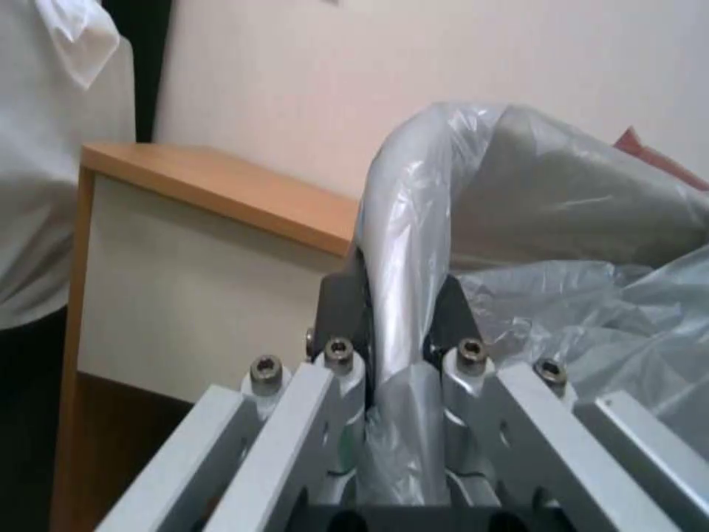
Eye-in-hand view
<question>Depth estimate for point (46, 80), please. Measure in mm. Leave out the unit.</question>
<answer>350</answer>
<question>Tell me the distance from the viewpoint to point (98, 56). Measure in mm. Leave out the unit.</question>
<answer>396</answer>
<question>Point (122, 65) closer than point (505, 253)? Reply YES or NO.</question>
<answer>NO</answer>
